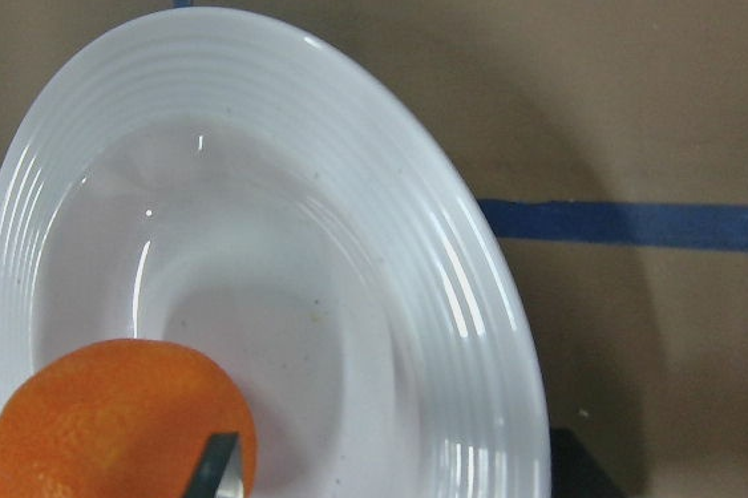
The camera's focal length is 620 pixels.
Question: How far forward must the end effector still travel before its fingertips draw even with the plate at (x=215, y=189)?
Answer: 1.6 inches.

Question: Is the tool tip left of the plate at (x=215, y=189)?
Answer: No.

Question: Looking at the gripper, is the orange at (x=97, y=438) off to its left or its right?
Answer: Left.

